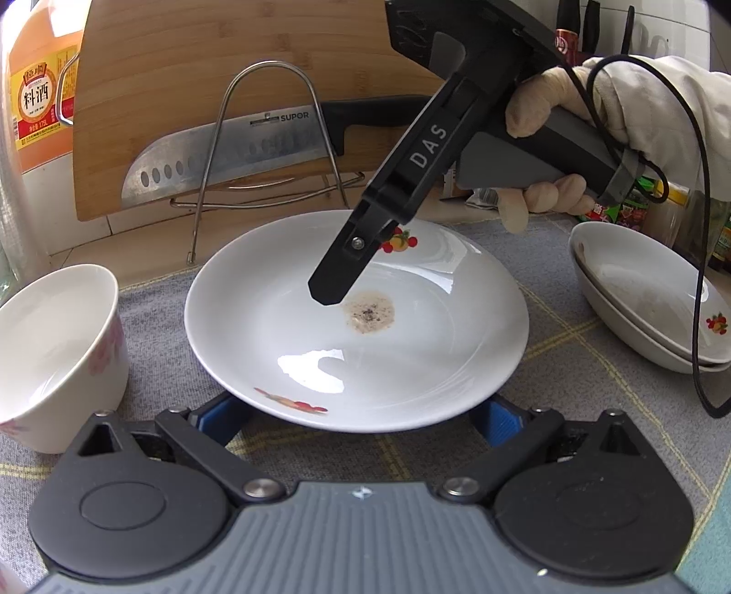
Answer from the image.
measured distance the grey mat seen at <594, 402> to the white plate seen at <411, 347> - 111 millimetres
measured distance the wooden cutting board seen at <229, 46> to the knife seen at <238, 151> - 102 millimetres
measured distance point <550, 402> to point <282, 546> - 158 millimetres
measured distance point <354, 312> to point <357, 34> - 259 millimetres
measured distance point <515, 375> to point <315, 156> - 218 millimetres
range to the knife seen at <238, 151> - 231 millimetres
